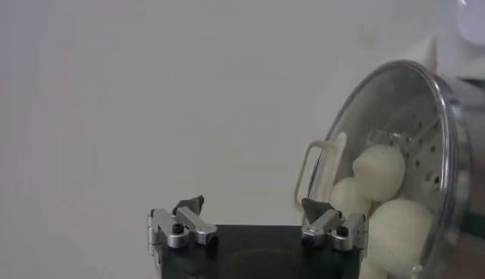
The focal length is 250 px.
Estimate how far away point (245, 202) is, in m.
0.606
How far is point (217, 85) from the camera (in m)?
0.601
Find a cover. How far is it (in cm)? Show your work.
Position in the image: (394, 164)
Edges: (378, 145), (378, 202)
Span in the image = 202 − 145 = 57 px
Physical span ≈ 7.6 cm
Distance from the camera = focal length × physical span / span in the image = 250 × 7.6 / 57 = 33.3 cm
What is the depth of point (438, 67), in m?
0.541
